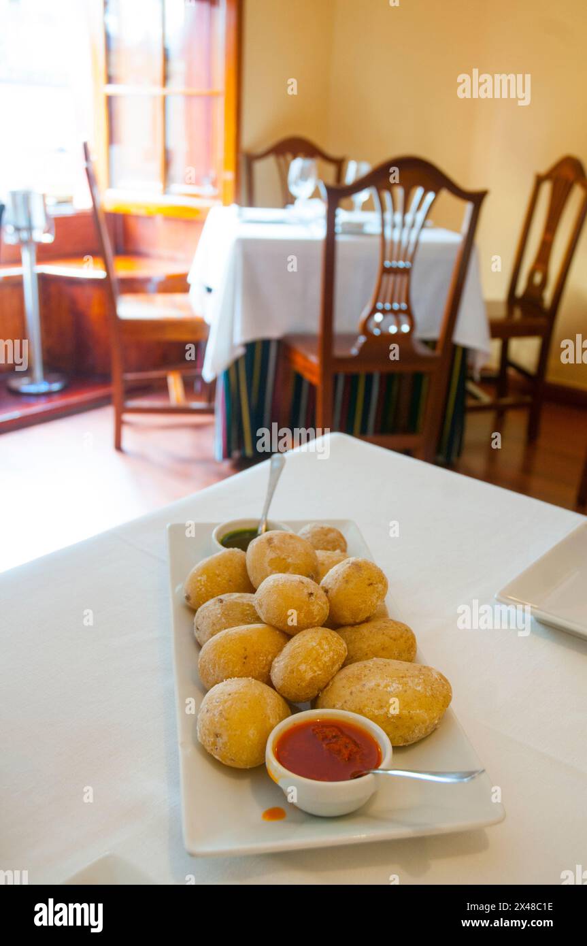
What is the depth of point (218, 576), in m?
0.73
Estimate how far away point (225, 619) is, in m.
0.68
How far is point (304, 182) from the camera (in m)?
2.86
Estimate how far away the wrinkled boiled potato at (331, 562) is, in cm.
74.7
